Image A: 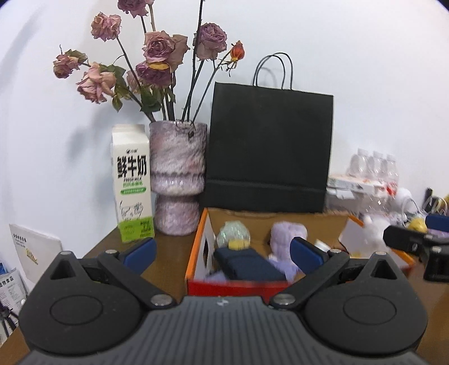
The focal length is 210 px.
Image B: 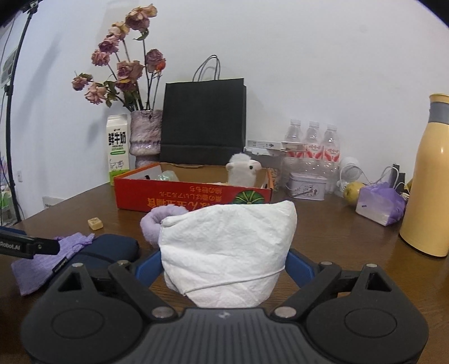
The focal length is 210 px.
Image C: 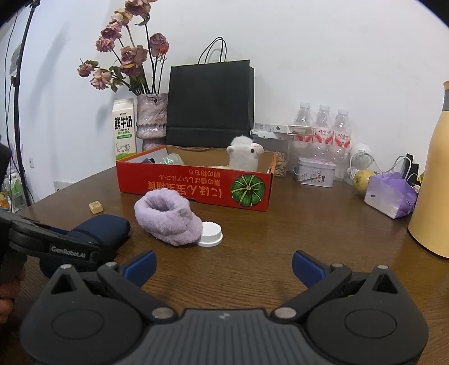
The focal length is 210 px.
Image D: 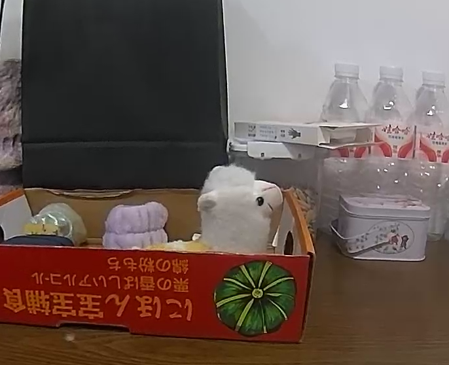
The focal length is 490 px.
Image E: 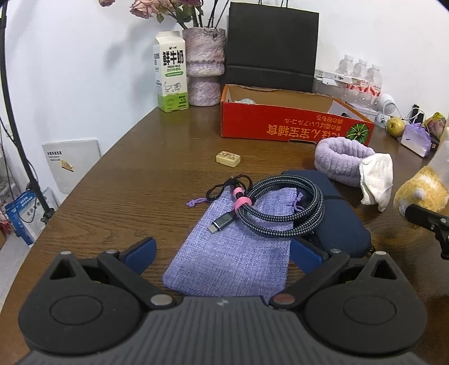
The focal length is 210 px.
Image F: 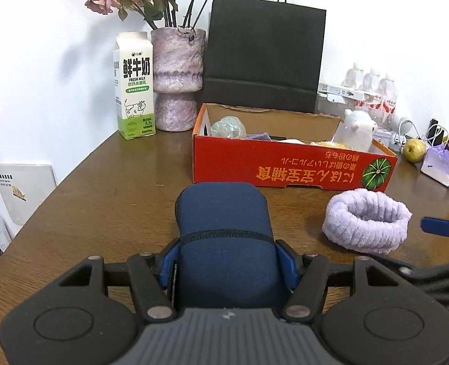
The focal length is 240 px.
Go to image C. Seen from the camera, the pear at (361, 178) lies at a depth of 17.3 inches.
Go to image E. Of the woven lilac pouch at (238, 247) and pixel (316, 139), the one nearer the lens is the woven lilac pouch at (238, 247).
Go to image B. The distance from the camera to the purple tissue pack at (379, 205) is 15.1 inches.
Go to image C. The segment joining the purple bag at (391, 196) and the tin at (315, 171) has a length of 8.3 inches.
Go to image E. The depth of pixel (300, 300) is 2.3 inches.
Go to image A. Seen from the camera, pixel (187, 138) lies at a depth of 15.3 inches.
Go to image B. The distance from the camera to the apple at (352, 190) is 18.7 inches.
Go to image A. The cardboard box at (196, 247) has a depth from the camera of 10.1 inches.
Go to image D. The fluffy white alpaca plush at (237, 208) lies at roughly 14.4 inches from the camera.
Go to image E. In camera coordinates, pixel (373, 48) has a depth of 18.9 inches.
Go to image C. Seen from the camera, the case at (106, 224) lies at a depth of 9.5 inches.
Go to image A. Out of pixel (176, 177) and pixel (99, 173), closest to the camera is pixel (176, 177).
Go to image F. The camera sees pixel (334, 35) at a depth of 19.6 inches.
